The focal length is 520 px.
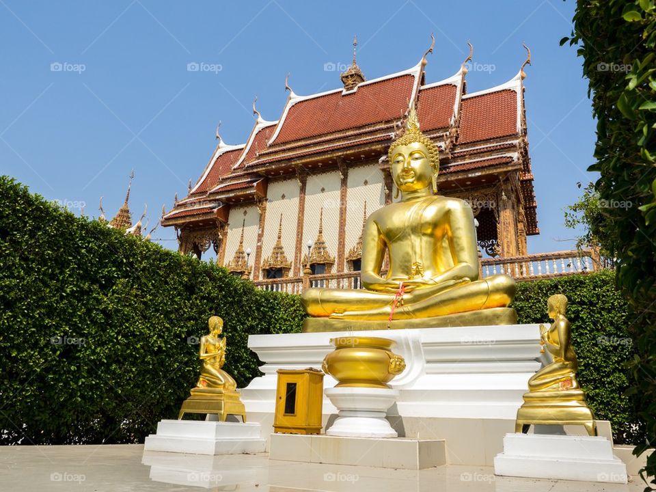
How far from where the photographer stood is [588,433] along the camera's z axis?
11.0ft

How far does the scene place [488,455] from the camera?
12.6 ft

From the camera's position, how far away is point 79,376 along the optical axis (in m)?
5.36

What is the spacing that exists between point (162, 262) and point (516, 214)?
12755mm

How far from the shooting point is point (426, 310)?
5367 mm

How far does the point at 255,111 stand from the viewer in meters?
20.7

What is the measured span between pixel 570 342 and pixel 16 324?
478 cm

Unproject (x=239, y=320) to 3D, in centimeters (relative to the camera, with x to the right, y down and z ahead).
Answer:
(-127, 106, 749)

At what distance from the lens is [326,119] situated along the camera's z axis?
58.6 ft

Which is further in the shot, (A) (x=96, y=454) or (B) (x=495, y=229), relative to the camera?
(B) (x=495, y=229)

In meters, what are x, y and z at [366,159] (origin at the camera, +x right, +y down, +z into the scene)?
(1.18, -2.64, 15.92)

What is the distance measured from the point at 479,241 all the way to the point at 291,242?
305 inches

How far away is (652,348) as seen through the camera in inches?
59.8

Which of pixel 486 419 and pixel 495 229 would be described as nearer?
pixel 486 419

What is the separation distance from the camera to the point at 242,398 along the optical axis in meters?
5.13

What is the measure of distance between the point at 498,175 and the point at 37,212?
11.7 metres

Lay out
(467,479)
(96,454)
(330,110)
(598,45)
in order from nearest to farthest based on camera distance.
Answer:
(598,45) → (467,479) → (96,454) → (330,110)

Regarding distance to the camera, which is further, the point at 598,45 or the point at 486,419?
the point at 486,419

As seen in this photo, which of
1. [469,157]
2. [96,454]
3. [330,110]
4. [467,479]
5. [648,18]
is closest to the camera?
[648,18]

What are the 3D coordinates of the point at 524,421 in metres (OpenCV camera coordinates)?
(1.30, 1.16, 3.44)

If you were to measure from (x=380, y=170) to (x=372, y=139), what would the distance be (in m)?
0.93

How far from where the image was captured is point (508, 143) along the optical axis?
46.8 ft

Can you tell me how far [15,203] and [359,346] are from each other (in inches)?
147
